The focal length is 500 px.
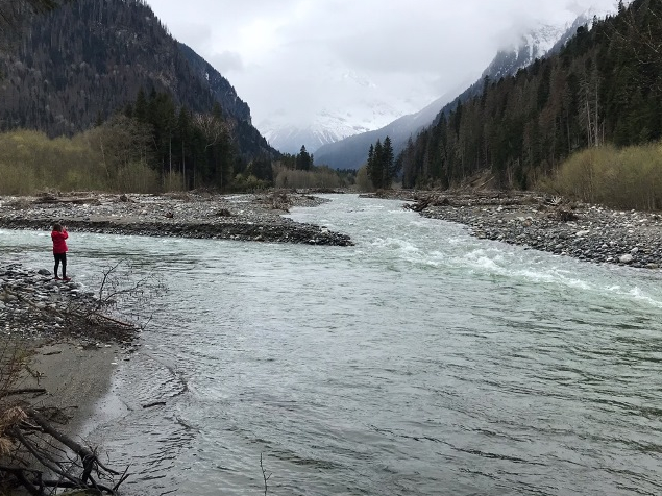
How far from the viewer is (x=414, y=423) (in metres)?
6.10

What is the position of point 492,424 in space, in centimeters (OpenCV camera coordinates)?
(192, 210, 605)

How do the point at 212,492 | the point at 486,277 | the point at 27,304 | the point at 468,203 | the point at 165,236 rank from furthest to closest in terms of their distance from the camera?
the point at 468,203 → the point at 165,236 → the point at 486,277 → the point at 27,304 → the point at 212,492

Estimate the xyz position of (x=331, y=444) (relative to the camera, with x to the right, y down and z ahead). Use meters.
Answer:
(0.00, 2.13, 5.58)

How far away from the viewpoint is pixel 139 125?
69554 mm

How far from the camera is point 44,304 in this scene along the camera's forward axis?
10.5 m

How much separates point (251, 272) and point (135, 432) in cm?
1175

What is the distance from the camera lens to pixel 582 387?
716 centimetres

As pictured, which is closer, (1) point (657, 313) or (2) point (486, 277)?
(1) point (657, 313)

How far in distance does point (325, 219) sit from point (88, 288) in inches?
1038

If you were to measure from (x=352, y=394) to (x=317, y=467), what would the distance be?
194 centimetres

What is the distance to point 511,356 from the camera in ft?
27.8

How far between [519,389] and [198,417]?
14.3ft

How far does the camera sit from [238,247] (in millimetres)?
24229

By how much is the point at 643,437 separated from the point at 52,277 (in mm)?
14118

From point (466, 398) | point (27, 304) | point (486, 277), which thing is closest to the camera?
point (466, 398)

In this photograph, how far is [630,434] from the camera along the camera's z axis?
5763 millimetres

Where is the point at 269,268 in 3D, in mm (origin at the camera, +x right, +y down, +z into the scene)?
(-2232, 719, 18273)

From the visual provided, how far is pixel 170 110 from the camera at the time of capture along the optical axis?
77.3 meters

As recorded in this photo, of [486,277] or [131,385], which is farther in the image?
[486,277]

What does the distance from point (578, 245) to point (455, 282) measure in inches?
388

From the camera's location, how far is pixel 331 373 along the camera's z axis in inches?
305

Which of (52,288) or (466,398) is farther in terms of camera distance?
(52,288)
